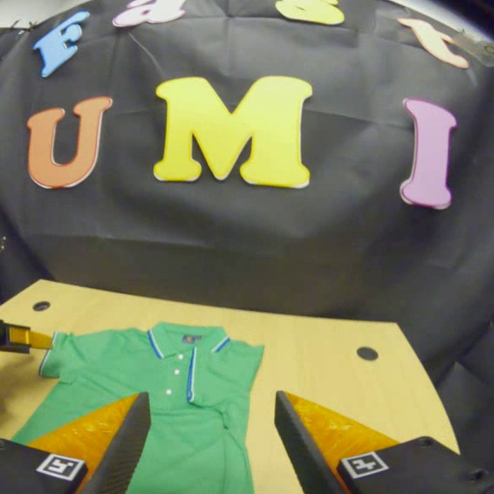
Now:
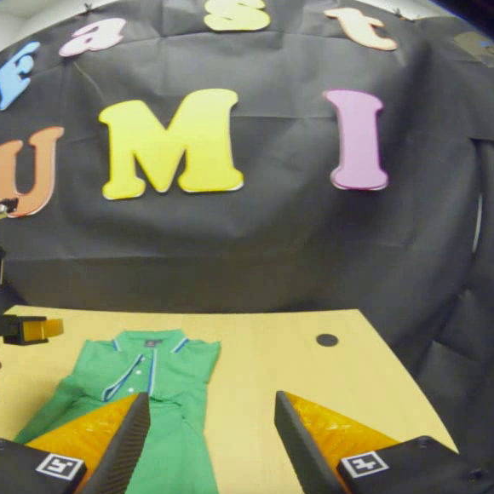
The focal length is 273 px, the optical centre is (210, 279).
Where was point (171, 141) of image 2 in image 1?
[236, 126]
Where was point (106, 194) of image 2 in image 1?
[157, 174]
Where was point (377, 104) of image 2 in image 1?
[452, 121]
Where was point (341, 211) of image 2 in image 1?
[402, 225]
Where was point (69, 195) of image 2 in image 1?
[114, 170]
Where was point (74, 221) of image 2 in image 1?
[117, 199]
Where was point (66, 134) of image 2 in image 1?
[115, 106]
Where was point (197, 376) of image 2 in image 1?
[239, 382]
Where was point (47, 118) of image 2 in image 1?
[95, 88]
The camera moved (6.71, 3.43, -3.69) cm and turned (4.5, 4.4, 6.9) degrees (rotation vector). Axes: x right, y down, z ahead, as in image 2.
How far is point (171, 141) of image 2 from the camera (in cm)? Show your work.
Match in image 1: (236, 126)
Lens distortion: too large to triangulate
Estimated depth ≈ 57.2 cm
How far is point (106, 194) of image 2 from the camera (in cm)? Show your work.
Match in image 1: (157, 174)
Lens distortion: too large to triangulate
Estimated depth ≈ 63.2 cm
